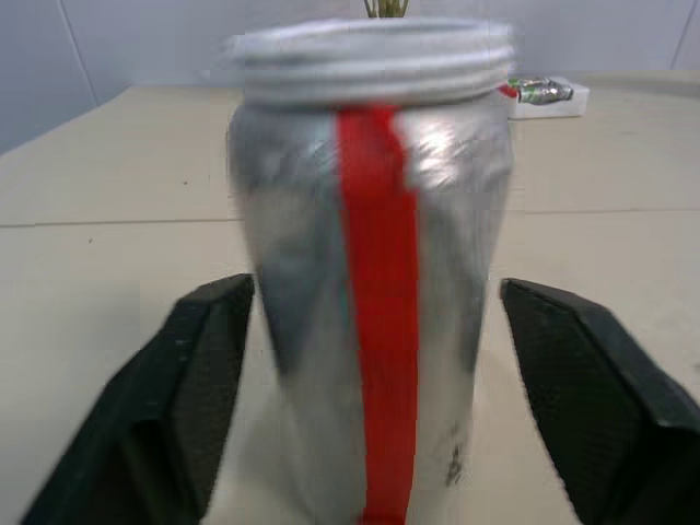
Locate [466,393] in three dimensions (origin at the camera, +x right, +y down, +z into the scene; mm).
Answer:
(25, 28, 93)

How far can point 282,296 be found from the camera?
75mm

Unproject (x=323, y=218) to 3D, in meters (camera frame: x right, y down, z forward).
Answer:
(-0.004, -0.007, 0.063)

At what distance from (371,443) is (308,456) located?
0.020m

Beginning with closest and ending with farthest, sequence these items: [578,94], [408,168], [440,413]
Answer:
[408,168], [440,413], [578,94]

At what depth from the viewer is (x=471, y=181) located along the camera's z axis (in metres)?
0.065

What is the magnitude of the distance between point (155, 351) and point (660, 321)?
0.179 m

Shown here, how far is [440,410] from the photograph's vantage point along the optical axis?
8.6cm

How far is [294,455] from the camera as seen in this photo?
101 mm

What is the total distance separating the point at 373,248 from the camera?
63mm

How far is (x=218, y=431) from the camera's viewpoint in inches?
2.89

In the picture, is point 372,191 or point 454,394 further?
point 454,394

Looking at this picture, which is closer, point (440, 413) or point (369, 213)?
point (369, 213)

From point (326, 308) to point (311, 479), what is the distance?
5.1cm

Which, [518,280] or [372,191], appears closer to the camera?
[372,191]

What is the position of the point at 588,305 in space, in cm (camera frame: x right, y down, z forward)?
(4.2, 0.8, 7.5)

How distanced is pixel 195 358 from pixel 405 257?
0.036 metres

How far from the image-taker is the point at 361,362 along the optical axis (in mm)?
73

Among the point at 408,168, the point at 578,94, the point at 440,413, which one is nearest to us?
the point at 408,168

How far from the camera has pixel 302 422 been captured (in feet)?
0.299

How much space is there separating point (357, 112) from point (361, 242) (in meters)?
0.019

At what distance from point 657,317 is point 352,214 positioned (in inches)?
6.31

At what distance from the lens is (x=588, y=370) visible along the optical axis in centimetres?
6.6
